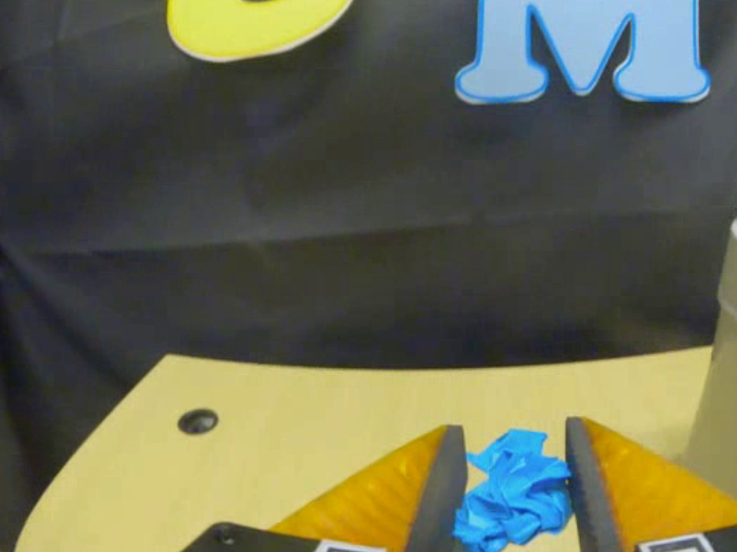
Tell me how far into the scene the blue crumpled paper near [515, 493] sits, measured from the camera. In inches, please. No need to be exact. I'd say 4 in.
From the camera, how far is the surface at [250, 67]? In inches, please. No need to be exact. Somewhere near 21 in.
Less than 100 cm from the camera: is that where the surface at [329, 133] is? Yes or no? Yes.
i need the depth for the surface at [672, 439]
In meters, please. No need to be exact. Estimated at 0.38 m.
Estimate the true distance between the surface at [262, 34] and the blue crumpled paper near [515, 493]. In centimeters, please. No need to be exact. Best guess: 58 cm.
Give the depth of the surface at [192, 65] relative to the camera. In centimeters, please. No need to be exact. It's 54 cm away.
